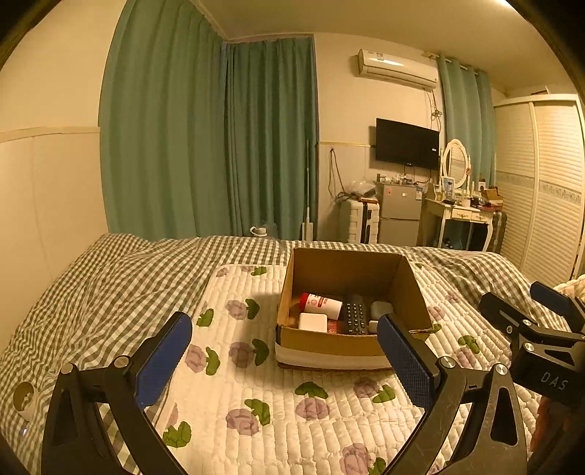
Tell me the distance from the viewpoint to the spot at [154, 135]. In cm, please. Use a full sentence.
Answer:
Seen from the camera, the spot at [154, 135] lies at a depth of 102.9cm.
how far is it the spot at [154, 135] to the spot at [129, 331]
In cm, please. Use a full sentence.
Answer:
The real-world distance between the spot at [154, 135] and the spot at [129, 331] is approximately 120.9cm.
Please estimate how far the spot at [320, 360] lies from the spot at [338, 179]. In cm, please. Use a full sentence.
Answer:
The spot at [338, 179] lies at a distance from the spot at [320, 360] of about 209.4cm.
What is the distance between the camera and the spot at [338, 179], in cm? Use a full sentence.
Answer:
The spot at [338, 179] appears at a camera distance of 213.6cm.
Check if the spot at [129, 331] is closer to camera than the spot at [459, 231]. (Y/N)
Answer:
Y
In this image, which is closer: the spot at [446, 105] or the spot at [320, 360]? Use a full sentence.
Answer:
Comparing how far the spot at [446, 105] and the spot at [320, 360] are from the camera, the nearer is the spot at [320, 360].
